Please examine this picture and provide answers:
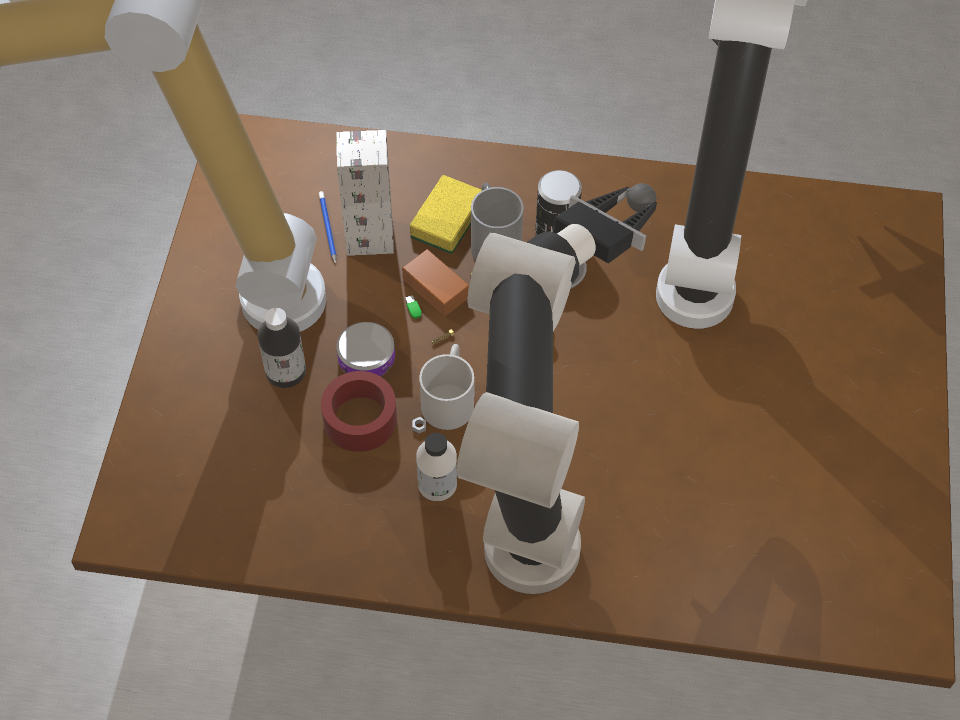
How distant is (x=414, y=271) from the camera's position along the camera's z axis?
2.318 meters

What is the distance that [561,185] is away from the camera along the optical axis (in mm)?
2296

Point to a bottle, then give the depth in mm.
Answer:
(281, 349), 2161 mm

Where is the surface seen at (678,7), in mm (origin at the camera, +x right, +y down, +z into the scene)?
(460, -816, 3543)

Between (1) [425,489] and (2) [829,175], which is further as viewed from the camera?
(2) [829,175]

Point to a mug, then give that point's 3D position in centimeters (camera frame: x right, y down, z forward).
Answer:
[495,214], at (2.4, -22.5, 236.8)

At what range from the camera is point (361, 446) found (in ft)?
7.135

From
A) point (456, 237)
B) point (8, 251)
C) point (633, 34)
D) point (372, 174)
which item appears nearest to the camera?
point (372, 174)

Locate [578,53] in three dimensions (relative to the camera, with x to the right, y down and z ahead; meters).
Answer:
(0.223, -0.694, 3.463)

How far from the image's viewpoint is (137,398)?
223.3cm

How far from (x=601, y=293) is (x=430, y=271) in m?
0.264

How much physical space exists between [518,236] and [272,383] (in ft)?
1.416

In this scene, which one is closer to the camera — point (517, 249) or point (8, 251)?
point (517, 249)

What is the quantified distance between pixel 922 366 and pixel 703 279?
359mm

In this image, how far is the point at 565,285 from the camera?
1.911m

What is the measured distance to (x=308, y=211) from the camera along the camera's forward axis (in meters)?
2.422

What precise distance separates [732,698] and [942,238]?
2.830 ft

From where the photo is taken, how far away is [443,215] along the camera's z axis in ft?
7.801

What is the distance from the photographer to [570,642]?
269.8 centimetres
